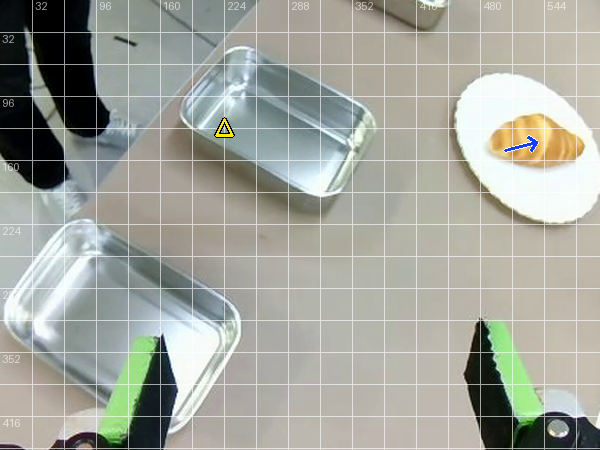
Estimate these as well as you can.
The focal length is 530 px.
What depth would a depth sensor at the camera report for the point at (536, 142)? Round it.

60 centimeters

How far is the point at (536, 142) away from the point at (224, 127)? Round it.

37 centimeters

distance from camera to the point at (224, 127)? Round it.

57 centimeters

